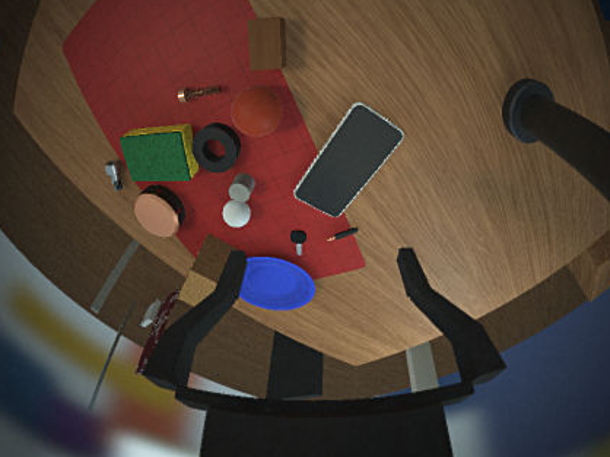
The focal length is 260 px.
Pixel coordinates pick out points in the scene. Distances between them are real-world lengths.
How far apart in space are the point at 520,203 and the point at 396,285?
0.276m

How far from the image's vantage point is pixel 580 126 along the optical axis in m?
0.140

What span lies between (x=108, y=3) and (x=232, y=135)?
0.893 ft

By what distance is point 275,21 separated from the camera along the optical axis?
0.196 m

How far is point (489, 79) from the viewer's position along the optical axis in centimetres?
22.9

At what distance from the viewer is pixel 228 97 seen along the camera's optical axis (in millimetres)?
279

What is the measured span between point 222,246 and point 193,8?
0.351 m

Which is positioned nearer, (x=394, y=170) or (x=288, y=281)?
(x=394, y=170)

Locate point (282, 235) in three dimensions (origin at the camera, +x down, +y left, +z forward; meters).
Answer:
(0.012, 0.036, 0.415)

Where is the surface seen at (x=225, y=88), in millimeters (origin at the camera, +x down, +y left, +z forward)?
(-162, 97, 272)

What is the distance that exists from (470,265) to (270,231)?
1.239 ft

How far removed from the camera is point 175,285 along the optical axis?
2136mm

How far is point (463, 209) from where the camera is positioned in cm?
35.7

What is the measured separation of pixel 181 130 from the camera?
285 mm

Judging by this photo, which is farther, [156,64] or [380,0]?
[156,64]

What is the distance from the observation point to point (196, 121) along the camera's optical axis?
0.988 ft

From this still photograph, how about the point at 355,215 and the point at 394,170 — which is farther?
the point at 355,215
